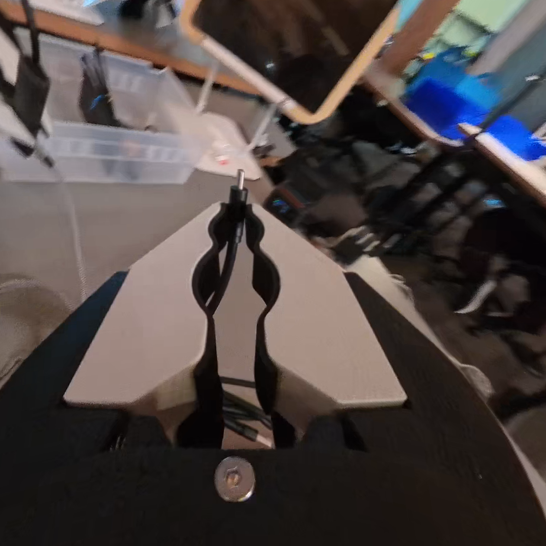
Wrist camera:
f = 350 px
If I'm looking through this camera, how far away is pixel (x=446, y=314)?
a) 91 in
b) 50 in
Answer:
a) 91 in
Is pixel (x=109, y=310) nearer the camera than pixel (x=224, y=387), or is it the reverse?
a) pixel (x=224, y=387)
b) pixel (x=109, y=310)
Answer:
b) pixel (x=109, y=310)
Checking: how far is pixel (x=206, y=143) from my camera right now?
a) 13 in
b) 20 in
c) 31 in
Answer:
b) 20 in
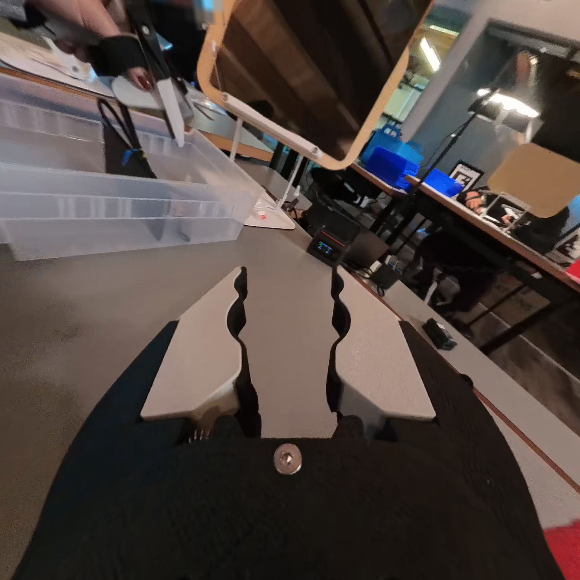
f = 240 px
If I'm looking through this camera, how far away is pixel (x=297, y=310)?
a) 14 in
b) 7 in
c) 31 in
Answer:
a) 14 in
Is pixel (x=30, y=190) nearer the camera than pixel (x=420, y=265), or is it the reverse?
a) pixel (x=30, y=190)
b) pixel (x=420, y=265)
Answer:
a) pixel (x=30, y=190)
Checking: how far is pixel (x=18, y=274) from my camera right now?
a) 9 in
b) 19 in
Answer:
a) 9 in
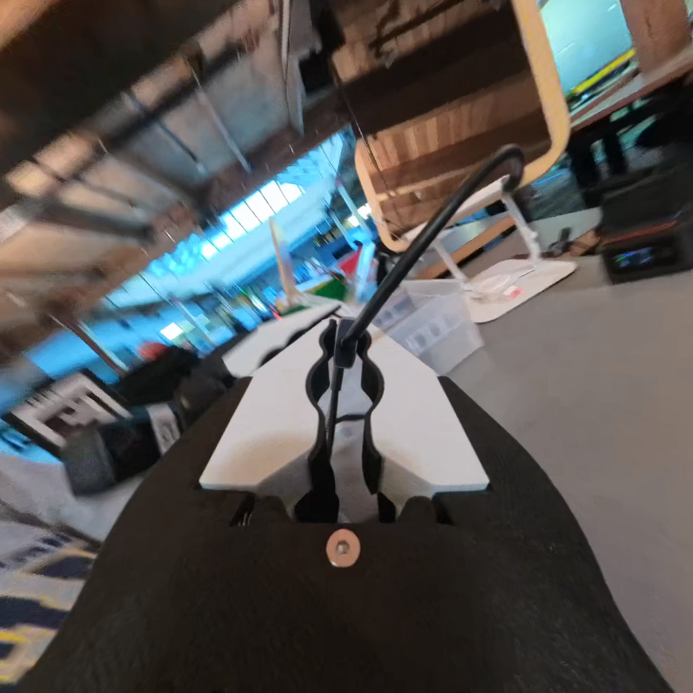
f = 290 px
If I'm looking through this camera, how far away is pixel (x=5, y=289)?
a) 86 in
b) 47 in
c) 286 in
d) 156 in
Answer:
d) 156 in
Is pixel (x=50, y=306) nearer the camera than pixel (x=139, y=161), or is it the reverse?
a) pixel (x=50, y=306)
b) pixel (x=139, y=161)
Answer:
b) pixel (x=139, y=161)
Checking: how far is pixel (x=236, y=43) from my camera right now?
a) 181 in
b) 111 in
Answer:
b) 111 in
